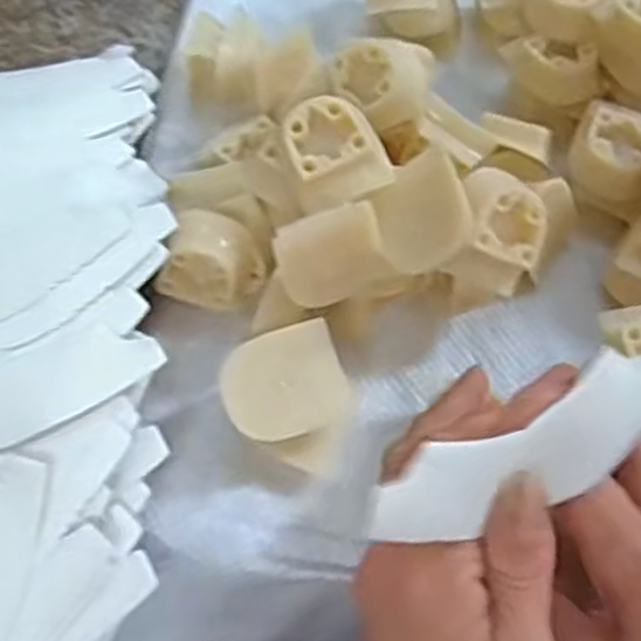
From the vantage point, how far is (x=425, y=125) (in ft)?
1.240

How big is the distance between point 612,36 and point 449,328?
15.7 cm

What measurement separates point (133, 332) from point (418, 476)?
143 mm

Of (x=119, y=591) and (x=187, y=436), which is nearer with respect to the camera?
(x=119, y=591)

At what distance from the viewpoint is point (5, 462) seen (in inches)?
11.81

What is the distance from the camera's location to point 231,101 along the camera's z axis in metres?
0.408

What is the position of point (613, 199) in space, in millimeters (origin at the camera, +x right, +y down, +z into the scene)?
(134, -56, 386)

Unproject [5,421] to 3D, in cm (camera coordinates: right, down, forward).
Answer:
(-11.1, 3.5, 30.8)

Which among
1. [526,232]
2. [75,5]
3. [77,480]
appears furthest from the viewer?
[75,5]

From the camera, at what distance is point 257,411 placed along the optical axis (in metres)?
0.329

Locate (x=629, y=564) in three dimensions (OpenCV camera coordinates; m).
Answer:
(0.093, 0.072, 0.269)

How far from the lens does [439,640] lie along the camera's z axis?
0.251 meters

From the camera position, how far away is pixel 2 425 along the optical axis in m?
0.308

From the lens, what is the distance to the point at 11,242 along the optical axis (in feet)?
1.091

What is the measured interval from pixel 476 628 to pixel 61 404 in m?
0.159

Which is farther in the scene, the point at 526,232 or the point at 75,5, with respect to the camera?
the point at 75,5

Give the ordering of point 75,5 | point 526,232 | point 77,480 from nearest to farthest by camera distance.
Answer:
point 77,480 < point 526,232 < point 75,5

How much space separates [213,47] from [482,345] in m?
0.187

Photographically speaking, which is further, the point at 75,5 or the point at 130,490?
the point at 75,5

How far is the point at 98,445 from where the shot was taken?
31.2cm

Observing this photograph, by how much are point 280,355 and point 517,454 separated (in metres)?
0.108

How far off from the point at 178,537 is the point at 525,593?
13.2 cm

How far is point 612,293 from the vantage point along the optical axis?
381 mm
